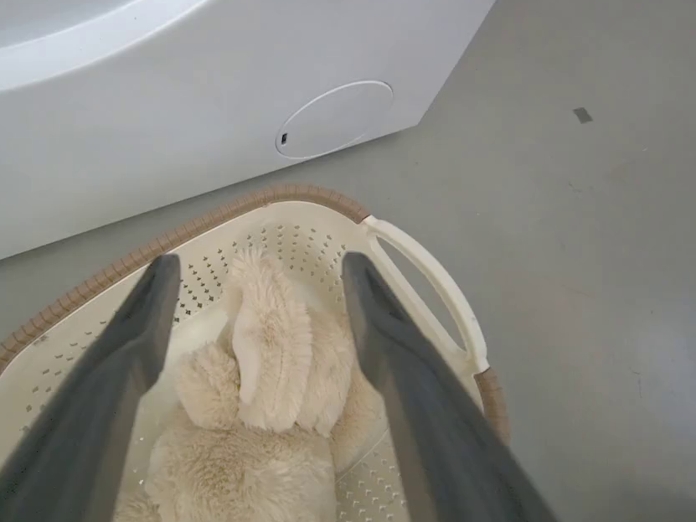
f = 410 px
how far is it the point at x=196, y=514 to the point at x=479, y=214
A) 733 millimeters
B) 393 millimeters
B
Quick one: depth of the plush toy near x=275, y=353?
A) 256 millimeters
B) 118 millimeters
C) 1206 millimeters
D) 555 millimeters
A
For this image, is the camera closer to the point at x=196, y=514 or not, when compared with the point at x=648, y=108?
A) No
B) Yes
B
So how far away from us is the point at x=690, y=478 in this picture?
A) 632 millimeters
B) 432 millimeters
C) 926 millimeters
B
